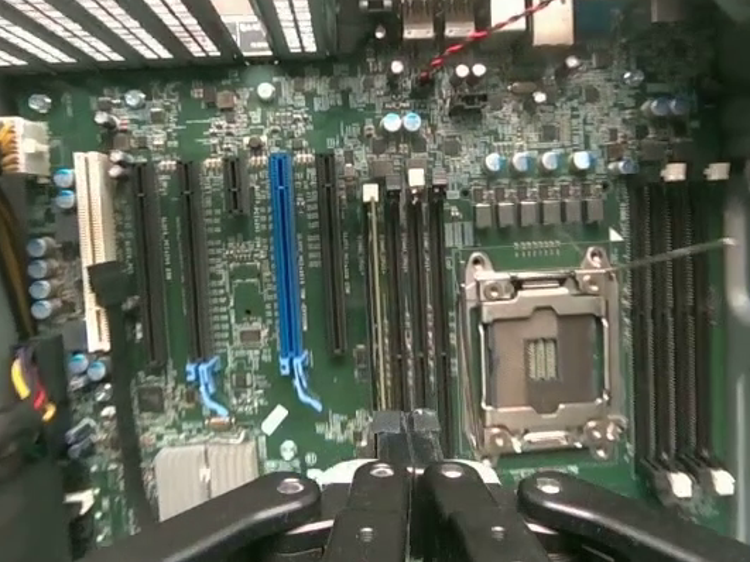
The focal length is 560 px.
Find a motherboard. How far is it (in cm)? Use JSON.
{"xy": [348, 240], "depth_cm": 25.5}
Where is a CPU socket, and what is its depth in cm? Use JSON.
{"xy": [540, 339], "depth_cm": 25.9}
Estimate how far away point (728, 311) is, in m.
0.264
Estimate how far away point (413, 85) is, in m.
0.253
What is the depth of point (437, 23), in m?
0.242
